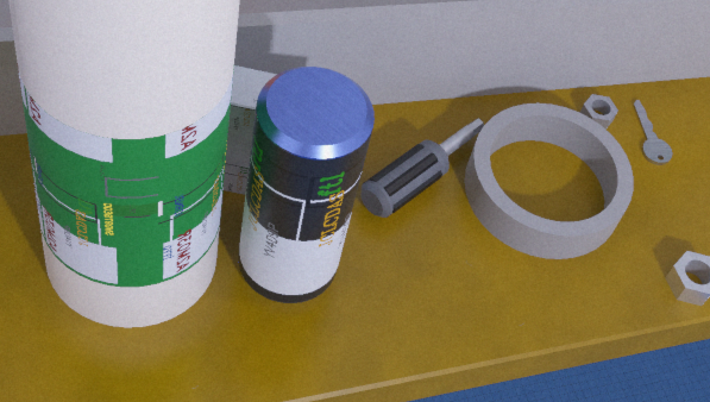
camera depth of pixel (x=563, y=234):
62.7 centimeters
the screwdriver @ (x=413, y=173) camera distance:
63.6 centimeters
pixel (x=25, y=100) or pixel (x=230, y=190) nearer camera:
Pixel (x=25, y=100)
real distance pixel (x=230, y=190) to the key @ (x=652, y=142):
26.4 centimeters
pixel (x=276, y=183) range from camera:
52.0 centimeters
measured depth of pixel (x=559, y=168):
68.5 centimeters
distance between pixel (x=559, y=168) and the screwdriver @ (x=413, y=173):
10.3 centimeters
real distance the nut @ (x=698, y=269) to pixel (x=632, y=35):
15.0 centimeters
